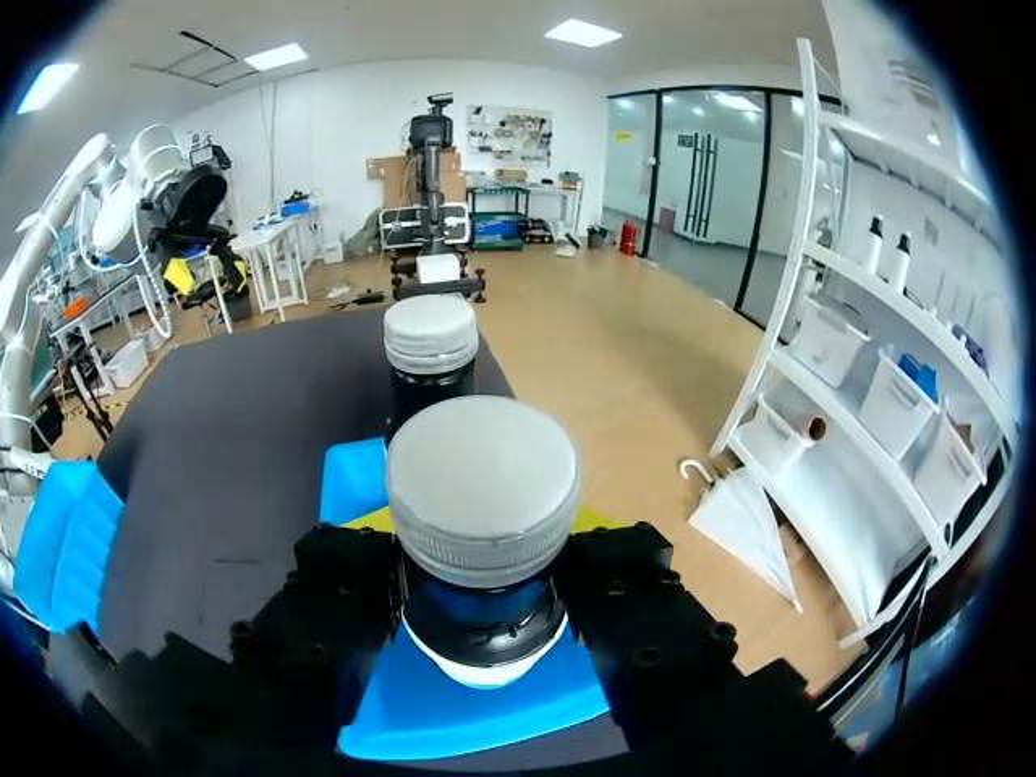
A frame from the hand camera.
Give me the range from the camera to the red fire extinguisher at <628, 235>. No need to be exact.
3691 millimeters
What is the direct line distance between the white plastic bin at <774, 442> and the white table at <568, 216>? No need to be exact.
4016 millimeters
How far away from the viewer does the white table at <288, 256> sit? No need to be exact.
2297 millimeters
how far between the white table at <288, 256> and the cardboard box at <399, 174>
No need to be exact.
1620 millimeters
